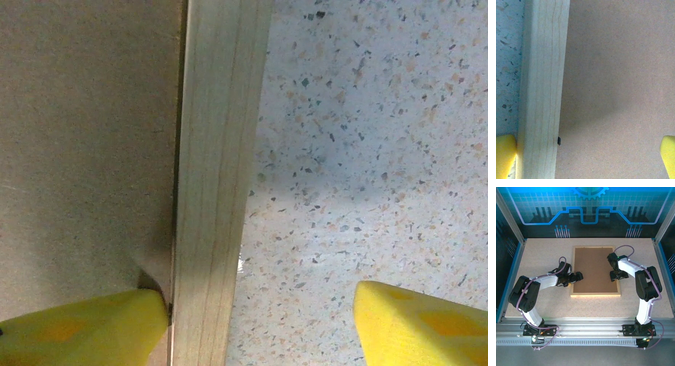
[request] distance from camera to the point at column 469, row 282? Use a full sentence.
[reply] Seen from the camera, the point at column 469, row 282 lies at a depth of 15.5 centimeters.
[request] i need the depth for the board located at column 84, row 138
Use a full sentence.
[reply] In this image, the depth of the board located at column 84, row 138 is roughly 7.7 centimeters.
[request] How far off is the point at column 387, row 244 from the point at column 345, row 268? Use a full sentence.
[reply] The straight-line distance between the point at column 345, row 268 and the point at column 387, row 244 is 2.2 centimeters.
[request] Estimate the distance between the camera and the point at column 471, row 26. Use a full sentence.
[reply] The distance from the camera to the point at column 471, row 26 is 10.6 centimeters.
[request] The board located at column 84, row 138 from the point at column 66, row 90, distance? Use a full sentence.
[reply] Measured in 3D, the distance from the board located at column 84, row 138 to the point at column 66, row 90 is 1.2 centimeters.
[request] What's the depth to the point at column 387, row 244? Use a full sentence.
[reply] Seen from the camera, the point at column 387, row 244 lies at a depth of 13.1 centimeters.
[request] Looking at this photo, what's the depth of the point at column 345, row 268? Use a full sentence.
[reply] The z-distance from the camera to the point at column 345, row 268 is 13.0 centimeters.
